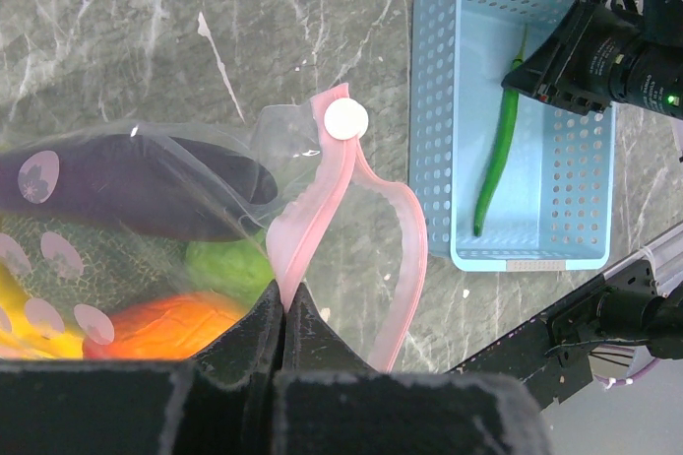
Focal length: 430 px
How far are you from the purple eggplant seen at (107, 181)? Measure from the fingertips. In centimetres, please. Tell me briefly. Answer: The gap is 10.5 cm.
